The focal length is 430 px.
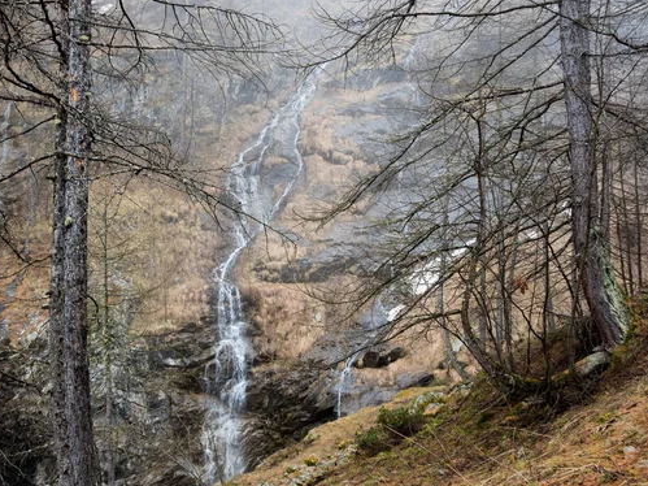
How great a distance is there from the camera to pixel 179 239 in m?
16.2

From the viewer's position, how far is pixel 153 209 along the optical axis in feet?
55.2

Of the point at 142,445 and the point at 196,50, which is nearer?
the point at 196,50

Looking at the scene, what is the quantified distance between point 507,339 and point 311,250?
45.7 ft

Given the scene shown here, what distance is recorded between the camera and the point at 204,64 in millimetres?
3642

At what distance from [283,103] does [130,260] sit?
644 inches

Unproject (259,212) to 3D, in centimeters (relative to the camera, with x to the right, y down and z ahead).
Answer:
(-286, -134, 1852)

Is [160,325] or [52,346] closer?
[52,346]

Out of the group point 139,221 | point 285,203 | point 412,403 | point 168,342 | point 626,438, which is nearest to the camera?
point 626,438

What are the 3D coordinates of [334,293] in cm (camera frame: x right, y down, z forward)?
(8, 42, 356)

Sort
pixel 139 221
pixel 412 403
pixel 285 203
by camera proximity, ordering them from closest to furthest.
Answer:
pixel 412 403 < pixel 139 221 < pixel 285 203

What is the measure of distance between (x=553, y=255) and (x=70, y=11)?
4091 mm

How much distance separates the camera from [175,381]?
11198mm

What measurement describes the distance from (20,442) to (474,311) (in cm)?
1136

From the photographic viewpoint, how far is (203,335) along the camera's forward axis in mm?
12894

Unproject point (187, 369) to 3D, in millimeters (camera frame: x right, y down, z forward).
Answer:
(-3868, 3578, 11904)

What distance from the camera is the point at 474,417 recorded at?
3.77m

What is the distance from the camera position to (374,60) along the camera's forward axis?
4.39 metres

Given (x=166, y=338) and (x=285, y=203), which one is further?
(x=285, y=203)

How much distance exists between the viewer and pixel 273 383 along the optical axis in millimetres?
12032

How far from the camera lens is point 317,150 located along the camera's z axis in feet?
68.2

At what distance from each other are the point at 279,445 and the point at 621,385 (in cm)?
975

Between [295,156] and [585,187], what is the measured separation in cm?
1814
